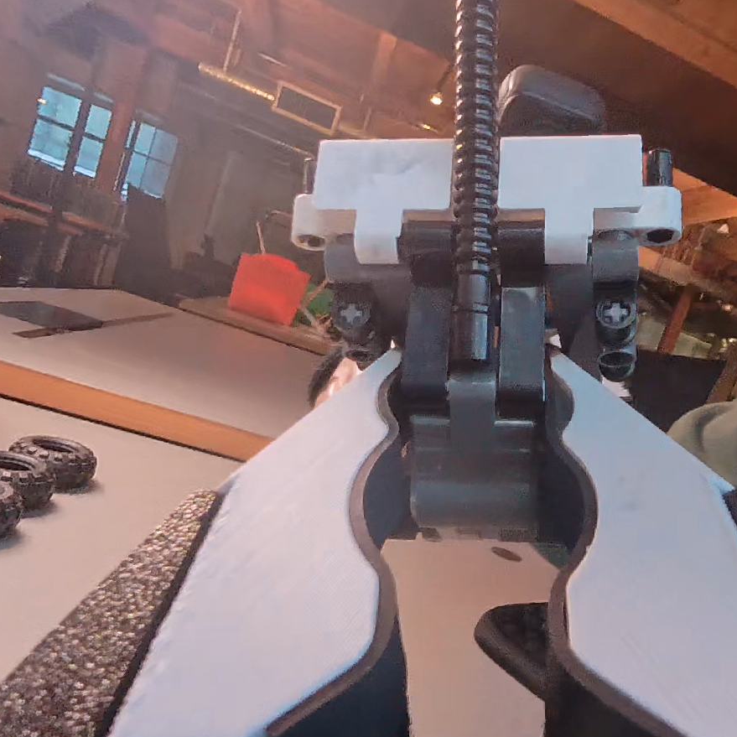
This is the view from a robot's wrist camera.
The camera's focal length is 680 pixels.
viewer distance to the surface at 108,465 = 61.6 cm
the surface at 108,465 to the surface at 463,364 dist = 56.2 cm
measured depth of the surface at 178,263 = 490.3 cm
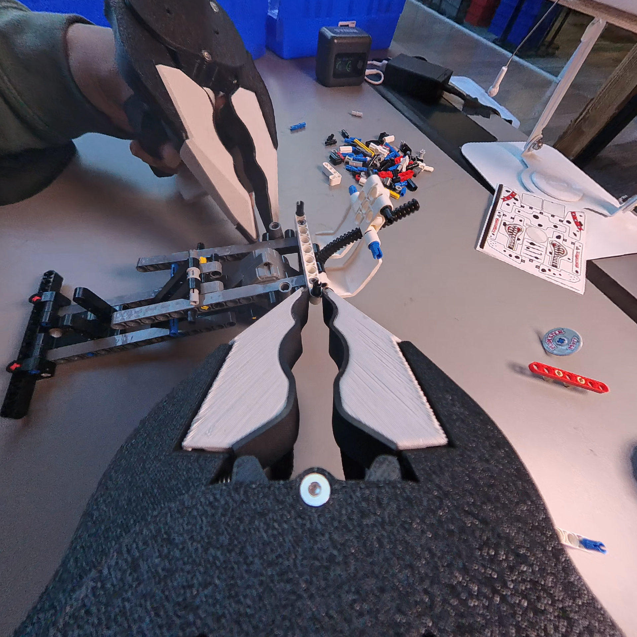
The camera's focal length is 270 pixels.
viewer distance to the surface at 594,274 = 27.4 cm
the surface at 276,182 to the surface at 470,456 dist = 19.2 cm
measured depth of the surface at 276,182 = 18.9 cm
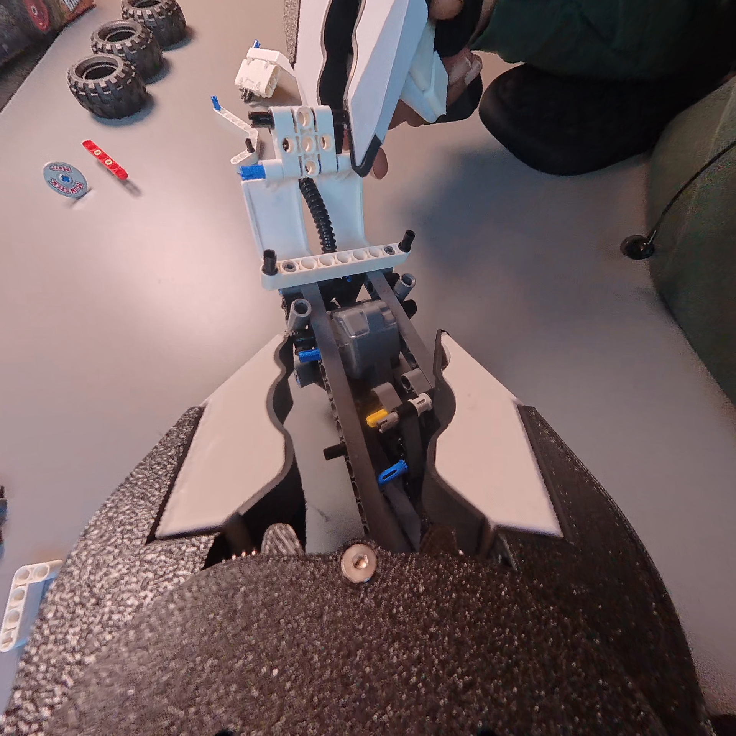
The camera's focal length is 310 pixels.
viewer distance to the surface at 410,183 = 24.7 cm
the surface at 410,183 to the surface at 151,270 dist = 20.3 cm
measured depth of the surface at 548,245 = 22.4 cm
